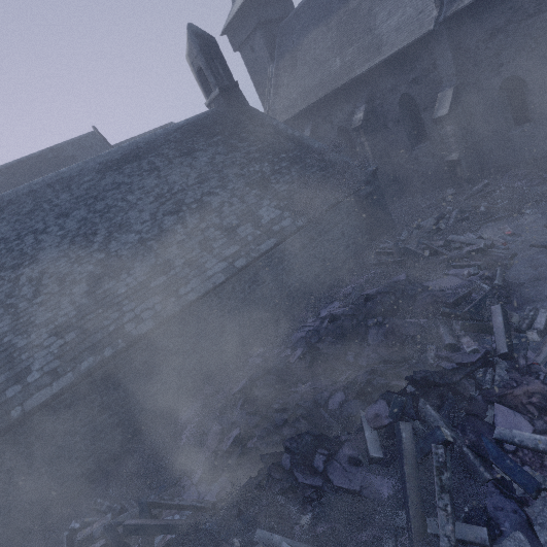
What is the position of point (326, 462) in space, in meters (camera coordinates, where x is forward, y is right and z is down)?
(6.15, 0.95, 3.42)

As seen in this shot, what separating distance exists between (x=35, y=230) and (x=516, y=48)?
19.0 metres

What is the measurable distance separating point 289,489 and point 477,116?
1594 centimetres

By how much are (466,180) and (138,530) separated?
16359mm

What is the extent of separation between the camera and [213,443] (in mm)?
8152

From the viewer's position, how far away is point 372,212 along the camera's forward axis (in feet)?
47.4

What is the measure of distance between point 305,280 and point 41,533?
34.6 ft

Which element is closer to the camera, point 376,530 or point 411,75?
point 376,530

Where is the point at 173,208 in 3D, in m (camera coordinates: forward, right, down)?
(12.79, -3.95, -2.58)

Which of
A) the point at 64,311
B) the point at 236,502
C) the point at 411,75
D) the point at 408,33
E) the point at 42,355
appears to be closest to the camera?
the point at 236,502

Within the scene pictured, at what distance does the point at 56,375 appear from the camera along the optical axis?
885 centimetres

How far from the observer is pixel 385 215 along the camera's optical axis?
48.9ft

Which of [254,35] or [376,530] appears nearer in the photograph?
[376,530]

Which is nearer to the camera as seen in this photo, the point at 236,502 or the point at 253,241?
the point at 236,502

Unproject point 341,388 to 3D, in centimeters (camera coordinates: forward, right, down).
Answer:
(772, 155, 264)

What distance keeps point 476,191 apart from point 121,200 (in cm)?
1486

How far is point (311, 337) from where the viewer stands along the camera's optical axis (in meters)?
9.61

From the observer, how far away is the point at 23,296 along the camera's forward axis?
400 inches

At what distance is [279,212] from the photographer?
42.6ft

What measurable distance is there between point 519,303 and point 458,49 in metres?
11.3

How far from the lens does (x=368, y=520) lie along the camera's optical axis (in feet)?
17.3

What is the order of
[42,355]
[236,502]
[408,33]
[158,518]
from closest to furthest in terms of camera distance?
[236,502] → [158,518] → [42,355] → [408,33]

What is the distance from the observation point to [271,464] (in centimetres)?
654
